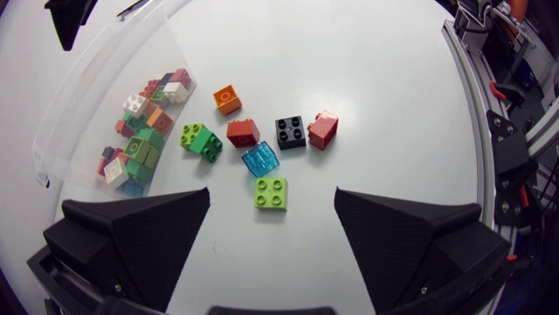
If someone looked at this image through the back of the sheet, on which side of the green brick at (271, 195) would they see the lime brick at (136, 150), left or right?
Right.
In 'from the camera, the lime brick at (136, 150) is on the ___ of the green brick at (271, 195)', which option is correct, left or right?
Left.
